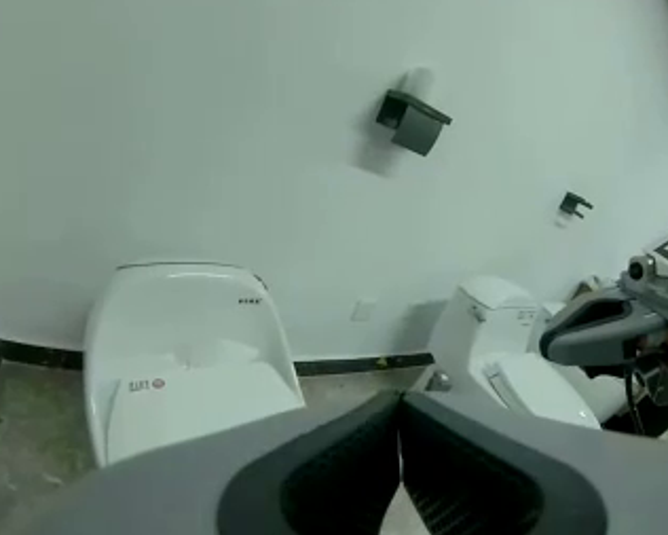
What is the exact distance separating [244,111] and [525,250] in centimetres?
139.0

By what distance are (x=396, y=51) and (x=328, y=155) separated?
355mm

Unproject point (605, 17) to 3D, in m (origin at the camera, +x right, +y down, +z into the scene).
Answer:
(1.126, -1.081, 0.814)

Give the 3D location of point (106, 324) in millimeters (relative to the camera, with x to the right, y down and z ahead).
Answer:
(-426, 110, 554)

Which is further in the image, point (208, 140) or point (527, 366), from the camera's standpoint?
point (527, 366)

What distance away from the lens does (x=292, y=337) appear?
1.210m

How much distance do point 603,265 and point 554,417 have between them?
1672 millimetres

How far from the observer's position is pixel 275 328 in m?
0.753

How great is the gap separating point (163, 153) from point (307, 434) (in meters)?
0.855

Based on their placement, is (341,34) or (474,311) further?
(474,311)

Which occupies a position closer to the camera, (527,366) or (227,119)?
(227,119)

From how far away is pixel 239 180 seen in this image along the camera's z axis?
0.848 meters

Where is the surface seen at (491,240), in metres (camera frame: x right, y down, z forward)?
(0.687, -0.115, 1.279)

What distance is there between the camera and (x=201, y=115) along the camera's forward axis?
729 millimetres

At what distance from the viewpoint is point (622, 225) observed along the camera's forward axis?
1655mm

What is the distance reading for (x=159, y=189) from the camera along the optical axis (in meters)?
0.793

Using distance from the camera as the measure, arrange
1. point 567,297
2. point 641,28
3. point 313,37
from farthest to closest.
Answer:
point 567,297
point 641,28
point 313,37

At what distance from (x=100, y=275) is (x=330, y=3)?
3.180 ft

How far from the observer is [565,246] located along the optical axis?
4.957 feet

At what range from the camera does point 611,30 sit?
856 mm

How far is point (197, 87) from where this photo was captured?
2.265 feet

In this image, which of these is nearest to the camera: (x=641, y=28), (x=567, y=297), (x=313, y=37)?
(x=313, y=37)

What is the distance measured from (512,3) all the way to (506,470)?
4.110 feet
